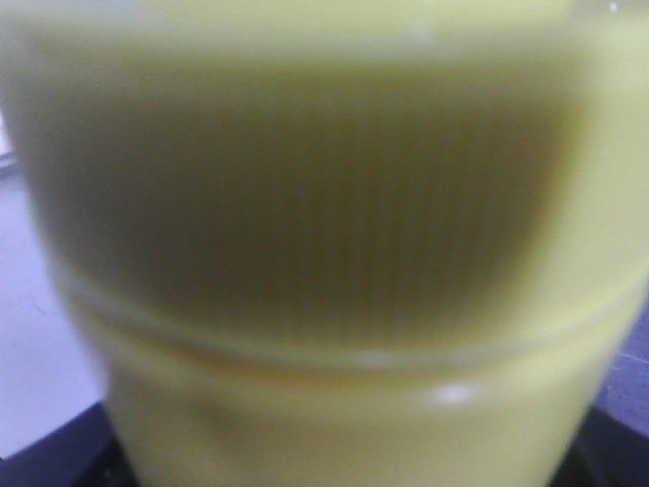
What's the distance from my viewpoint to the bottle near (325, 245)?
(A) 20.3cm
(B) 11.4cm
B
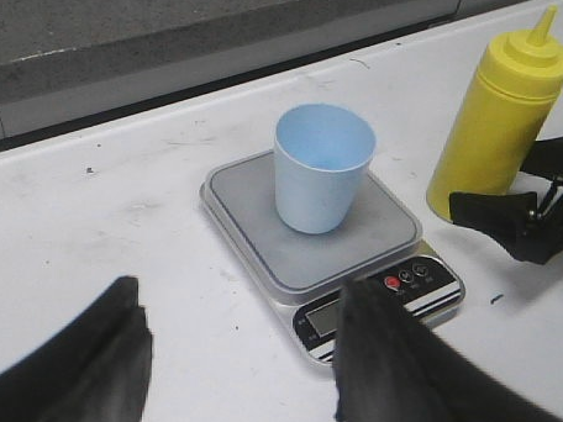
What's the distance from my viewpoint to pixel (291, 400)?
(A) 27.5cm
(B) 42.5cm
B
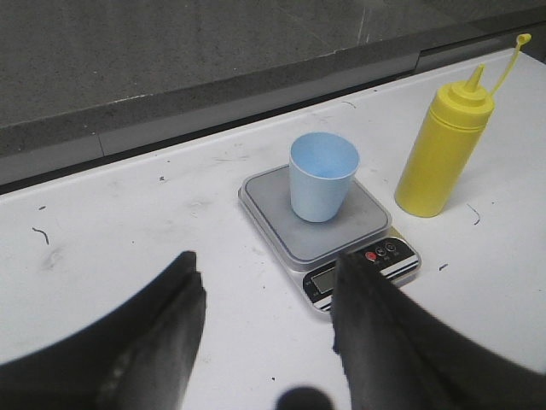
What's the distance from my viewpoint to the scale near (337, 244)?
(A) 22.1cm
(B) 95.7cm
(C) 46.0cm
C
